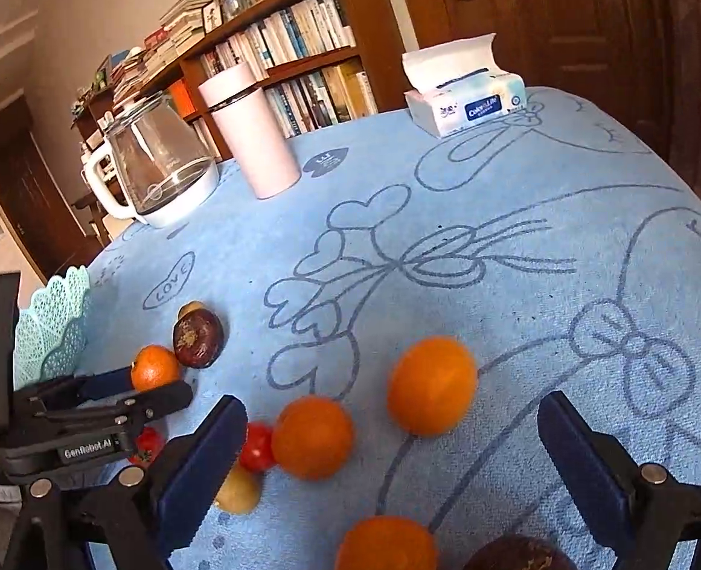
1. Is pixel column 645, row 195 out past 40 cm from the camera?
no
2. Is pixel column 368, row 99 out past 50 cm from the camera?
yes
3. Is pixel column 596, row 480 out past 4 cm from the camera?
yes
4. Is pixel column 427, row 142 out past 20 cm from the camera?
yes
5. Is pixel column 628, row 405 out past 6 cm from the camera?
yes
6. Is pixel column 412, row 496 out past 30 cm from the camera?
no
